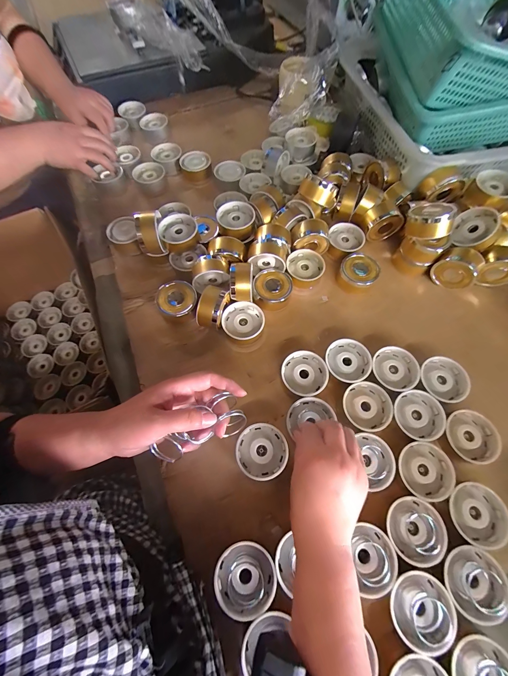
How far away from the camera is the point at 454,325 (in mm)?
450

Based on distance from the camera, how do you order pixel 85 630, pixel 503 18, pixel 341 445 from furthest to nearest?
pixel 503 18
pixel 341 445
pixel 85 630

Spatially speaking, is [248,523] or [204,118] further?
[204,118]

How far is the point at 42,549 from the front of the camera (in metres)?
0.18

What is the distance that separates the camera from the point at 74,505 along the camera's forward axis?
0.22 m

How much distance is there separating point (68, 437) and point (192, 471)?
159 mm

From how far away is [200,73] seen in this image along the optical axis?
2.381 ft

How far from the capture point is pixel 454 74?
0.38 metres

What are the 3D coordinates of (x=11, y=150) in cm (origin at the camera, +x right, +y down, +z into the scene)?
(-47.6, -36.9, 52.0)

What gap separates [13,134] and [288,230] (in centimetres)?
58.8

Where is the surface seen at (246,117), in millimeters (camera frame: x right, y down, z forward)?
(-22, -651, 778)

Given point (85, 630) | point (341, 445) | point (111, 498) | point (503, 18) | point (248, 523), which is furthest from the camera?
point (503, 18)

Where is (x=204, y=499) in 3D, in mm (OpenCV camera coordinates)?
(-65, 213, 349)

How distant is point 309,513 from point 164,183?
0.67 metres

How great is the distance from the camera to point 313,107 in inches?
21.94

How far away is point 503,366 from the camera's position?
42.2 cm

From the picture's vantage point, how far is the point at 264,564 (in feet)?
1.03

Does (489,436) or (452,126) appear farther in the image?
(452,126)

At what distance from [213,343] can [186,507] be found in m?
0.23

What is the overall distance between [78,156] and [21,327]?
1.703ft

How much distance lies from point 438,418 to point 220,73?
1.01 meters

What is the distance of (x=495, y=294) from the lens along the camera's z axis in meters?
0.46

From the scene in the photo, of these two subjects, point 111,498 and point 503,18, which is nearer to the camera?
point 111,498
